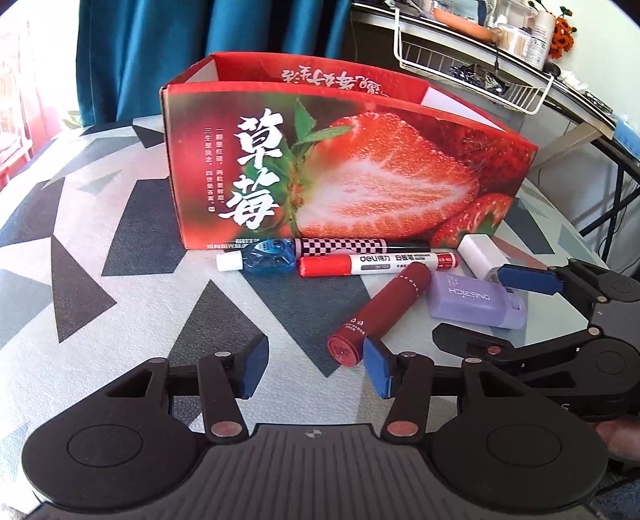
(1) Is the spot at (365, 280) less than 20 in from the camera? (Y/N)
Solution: Y
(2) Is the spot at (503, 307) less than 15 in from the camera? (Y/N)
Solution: Y
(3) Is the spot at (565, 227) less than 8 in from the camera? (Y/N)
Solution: N
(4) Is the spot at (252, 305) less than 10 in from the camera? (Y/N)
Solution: Y
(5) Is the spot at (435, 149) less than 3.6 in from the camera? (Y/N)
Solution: N
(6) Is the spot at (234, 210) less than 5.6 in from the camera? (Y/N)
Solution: N
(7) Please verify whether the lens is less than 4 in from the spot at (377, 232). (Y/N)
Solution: N
